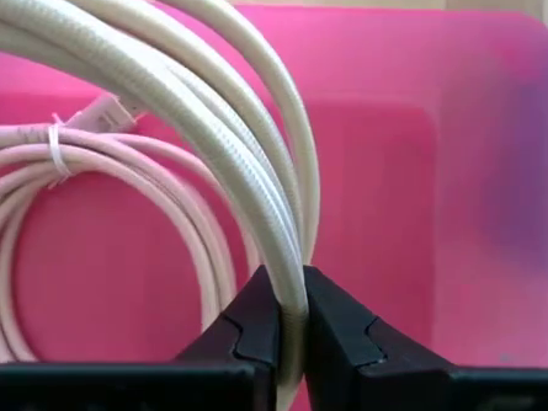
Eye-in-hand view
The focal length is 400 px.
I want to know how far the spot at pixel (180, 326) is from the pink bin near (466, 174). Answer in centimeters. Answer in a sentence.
The distance of the spot at pixel (180, 326) from the pink bin near (466, 174) is about 15.2 centimeters.

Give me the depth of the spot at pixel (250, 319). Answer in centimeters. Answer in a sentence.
Looking through the camera, the spot at pixel (250, 319) is about 7.3 centimeters away.

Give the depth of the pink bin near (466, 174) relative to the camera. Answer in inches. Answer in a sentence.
The camera is separated from the pink bin near (466, 174) by 7.7 inches.

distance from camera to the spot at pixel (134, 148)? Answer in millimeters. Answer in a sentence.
From the viewpoint of this photo, the spot at pixel (134, 148) is 170 millimeters away.

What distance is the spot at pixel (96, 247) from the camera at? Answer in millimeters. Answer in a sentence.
Along the camera's viewing axis, the spot at pixel (96, 247) is 179 millimeters out.

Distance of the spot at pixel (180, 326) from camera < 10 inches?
yes

